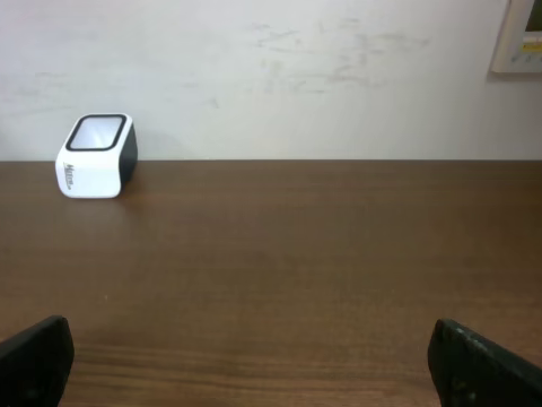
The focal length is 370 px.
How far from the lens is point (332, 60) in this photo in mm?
567

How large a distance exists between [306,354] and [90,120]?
46.7cm

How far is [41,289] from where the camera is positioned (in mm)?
347

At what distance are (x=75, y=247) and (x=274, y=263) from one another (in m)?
0.232

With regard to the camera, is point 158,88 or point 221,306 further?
point 158,88

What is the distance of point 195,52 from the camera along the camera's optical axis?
554 millimetres

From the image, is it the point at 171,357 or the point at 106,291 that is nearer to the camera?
the point at 171,357

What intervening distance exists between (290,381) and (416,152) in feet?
1.617

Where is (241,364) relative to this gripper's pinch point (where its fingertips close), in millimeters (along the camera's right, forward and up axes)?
(-17, 187, -90)

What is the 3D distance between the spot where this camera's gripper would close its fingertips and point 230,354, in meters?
0.215

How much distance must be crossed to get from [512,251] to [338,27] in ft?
1.235

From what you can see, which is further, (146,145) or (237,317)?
(146,145)

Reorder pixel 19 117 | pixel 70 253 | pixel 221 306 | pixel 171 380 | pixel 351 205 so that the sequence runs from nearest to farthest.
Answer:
pixel 171 380 → pixel 221 306 → pixel 70 253 → pixel 351 205 → pixel 19 117

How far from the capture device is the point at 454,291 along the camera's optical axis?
0.362 m

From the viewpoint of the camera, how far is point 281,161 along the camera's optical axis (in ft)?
2.086

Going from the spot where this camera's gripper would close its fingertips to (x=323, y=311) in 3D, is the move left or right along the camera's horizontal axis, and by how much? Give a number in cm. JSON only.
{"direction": "right", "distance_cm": 5.3}

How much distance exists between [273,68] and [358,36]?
0.133m

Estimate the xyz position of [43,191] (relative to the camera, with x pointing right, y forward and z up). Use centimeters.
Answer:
(-34.3, 52.9, 1.8)

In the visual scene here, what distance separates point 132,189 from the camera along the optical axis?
53.6 cm

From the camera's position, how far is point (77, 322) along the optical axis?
0.313 meters

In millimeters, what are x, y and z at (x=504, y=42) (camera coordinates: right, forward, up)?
(346, 562, 240)

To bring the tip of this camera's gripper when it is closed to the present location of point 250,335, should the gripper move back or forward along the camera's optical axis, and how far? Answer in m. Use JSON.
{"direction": "forward", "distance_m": 0.213}

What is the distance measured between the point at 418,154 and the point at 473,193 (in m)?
0.132

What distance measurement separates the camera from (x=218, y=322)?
1.043ft

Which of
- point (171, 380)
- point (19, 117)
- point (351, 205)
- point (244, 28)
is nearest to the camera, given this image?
point (171, 380)

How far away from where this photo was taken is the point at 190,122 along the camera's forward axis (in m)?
0.608

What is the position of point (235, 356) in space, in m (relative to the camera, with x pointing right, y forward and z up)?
(-0.028, 0.288, -0.121)
